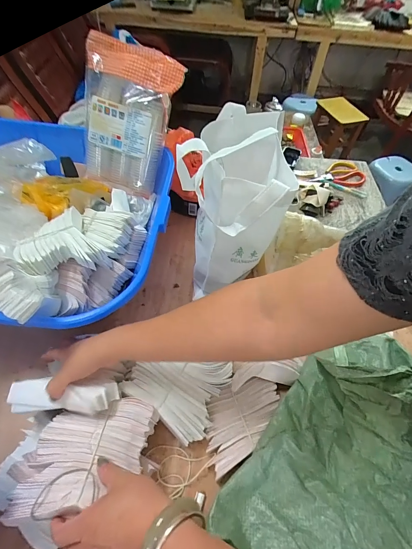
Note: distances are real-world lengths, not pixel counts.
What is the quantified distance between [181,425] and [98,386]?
0.461ft

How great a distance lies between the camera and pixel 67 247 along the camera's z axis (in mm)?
459

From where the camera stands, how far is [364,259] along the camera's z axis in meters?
0.217

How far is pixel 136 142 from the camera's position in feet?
2.048

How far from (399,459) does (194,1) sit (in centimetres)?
236.2

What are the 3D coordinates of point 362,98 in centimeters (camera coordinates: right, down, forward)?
(117.9, -132.7, 212.3)

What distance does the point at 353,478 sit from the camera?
1.343 ft

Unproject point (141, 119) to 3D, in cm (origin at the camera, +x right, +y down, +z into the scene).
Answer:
(-13.8, -33.4, 60.8)

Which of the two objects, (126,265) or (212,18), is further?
(212,18)

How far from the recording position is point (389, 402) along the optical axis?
1.196 ft

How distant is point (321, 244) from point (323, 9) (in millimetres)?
2293

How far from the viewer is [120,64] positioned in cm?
57.8

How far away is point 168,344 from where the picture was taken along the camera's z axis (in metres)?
0.340

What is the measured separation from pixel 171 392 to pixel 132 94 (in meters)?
0.598

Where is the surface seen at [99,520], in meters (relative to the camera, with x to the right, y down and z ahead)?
(-0.108, 0.249, 0.286)

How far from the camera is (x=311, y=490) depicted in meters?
0.422

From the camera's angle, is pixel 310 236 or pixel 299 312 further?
pixel 310 236

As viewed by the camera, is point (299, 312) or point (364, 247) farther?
point (299, 312)

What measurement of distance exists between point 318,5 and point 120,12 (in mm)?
1396

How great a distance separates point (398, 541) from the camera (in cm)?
32.5

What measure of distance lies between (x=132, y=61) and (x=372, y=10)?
2.236 meters

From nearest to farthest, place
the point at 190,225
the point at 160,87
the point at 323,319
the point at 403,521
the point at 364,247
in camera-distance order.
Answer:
the point at 364,247 → the point at 323,319 → the point at 403,521 → the point at 160,87 → the point at 190,225

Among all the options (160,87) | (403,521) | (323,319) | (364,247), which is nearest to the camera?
(364,247)
